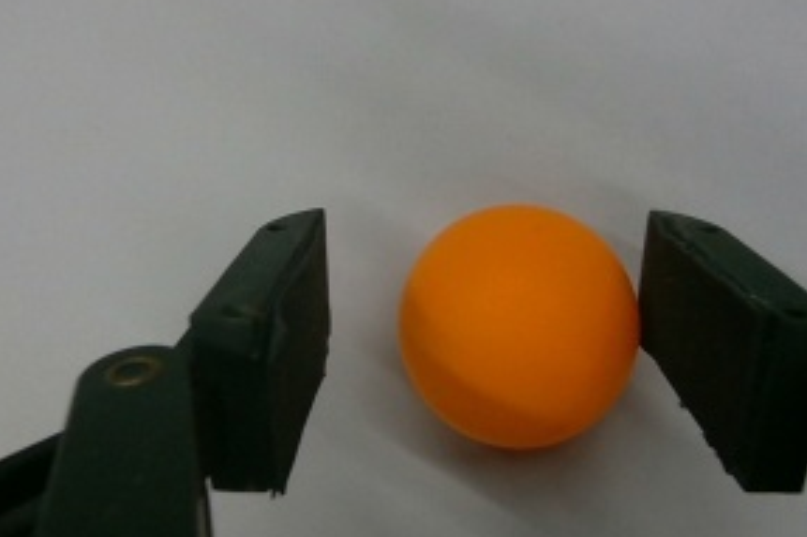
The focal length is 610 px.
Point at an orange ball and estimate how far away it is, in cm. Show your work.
Pixel: (521, 327)
Endpoints: (517, 206), (517, 451)
Size in the image = 451 - 206 = 245 px
Physical size ~ 3.8 cm
Depth = focal length * physical size / size in the image = 610 * 3.8 / 245 = 9.5 cm
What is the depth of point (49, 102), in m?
0.14
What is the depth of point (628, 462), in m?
0.11
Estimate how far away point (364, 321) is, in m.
0.12
